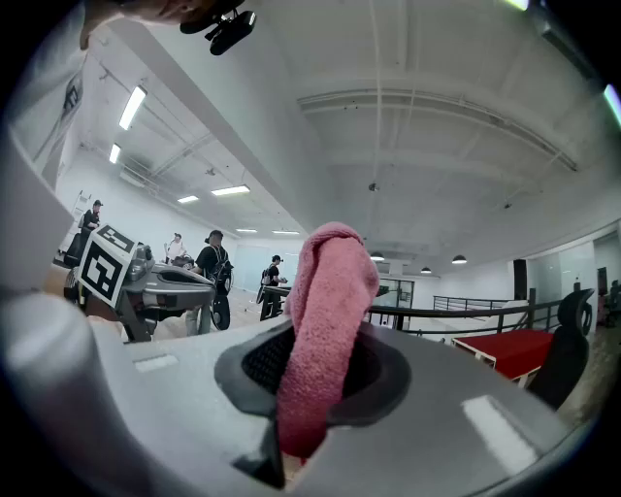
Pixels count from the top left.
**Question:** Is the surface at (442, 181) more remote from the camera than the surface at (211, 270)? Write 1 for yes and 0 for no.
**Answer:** 1

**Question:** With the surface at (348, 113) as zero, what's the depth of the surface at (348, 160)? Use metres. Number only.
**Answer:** 0.83

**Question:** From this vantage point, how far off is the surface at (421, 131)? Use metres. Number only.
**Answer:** 1.66

